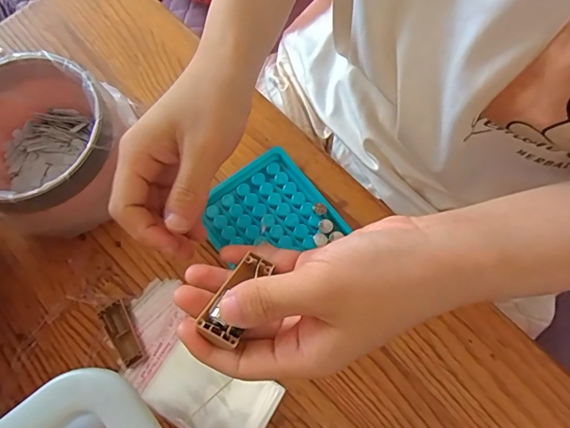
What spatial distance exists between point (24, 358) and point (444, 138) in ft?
1.087

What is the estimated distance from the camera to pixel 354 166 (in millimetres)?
397

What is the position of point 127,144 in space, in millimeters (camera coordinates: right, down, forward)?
(-85, -37, 233)

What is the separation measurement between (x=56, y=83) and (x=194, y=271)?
0.216 meters

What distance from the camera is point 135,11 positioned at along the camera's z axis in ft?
1.412

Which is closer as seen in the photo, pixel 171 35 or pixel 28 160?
pixel 28 160

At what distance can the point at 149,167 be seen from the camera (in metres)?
0.233

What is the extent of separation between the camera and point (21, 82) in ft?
1.091

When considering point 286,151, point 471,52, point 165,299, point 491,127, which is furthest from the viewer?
point 286,151

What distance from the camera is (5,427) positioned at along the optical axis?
7.91 inches

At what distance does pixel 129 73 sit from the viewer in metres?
0.409

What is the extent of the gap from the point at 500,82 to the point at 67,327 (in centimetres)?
33.1

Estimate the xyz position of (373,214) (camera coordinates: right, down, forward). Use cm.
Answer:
(7.2, 0.0, 36.8)

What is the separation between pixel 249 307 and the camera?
193 millimetres

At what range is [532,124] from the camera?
0.229 metres

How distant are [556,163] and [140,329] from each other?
0.302 metres

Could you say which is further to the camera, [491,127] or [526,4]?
[491,127]

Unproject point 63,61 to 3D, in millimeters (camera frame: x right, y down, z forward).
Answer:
(-160, -110, 312)

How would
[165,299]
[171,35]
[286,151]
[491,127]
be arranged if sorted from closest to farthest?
[491,127] < [165,299] < [286,151] < [171,35]

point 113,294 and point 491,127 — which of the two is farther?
point 113,294

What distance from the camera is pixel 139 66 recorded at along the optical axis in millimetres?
413

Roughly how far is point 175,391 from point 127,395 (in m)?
0.198

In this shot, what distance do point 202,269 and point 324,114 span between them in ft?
0.680
